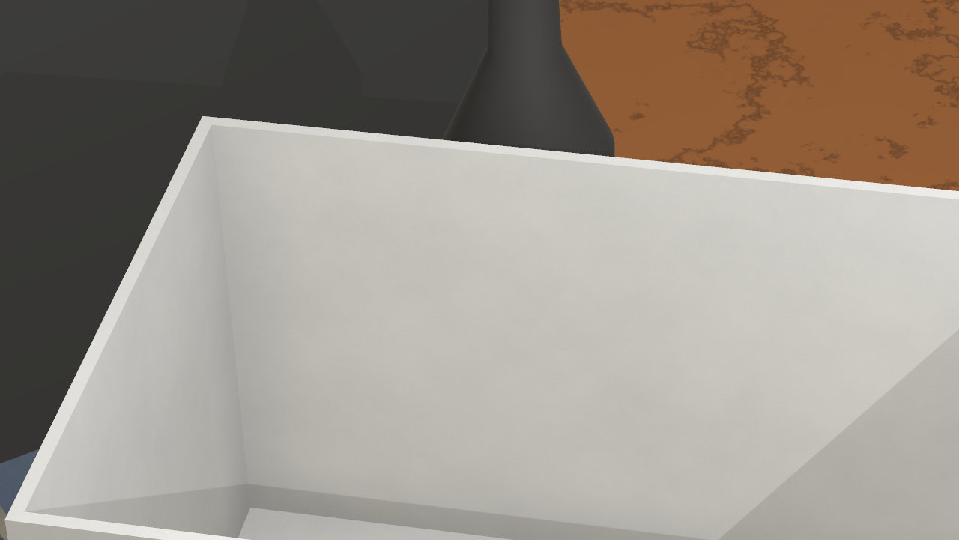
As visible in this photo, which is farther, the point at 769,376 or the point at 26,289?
the point at 26,289

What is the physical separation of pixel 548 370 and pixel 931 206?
0.640ft

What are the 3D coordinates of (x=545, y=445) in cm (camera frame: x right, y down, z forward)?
(2.9, 7.8, 146.0)

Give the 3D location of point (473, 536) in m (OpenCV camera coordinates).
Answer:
(-0.003, 0.122, 1.502)

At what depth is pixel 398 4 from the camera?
73.47 inches

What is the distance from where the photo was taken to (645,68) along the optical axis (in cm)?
325.2

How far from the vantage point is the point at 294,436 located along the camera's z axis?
4.888 ft

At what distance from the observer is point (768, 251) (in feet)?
4.489

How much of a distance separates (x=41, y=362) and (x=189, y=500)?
47.2cm

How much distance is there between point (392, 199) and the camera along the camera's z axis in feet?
4.575

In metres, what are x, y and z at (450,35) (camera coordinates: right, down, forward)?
(-0.017, -0.136, 1.898)

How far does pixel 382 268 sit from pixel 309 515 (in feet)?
0.509

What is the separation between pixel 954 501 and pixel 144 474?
35.5cm

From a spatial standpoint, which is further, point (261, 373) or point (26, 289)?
point (26, 289)

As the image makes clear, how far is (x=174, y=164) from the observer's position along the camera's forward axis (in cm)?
184.4

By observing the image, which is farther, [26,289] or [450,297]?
[26,289]

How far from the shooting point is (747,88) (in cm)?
321.9

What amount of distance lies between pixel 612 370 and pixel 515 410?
0.173 feet

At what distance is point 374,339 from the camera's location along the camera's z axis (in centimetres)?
144.4

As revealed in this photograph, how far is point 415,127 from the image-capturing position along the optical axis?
192.2 centimetres

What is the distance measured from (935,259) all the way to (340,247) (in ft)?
0.841
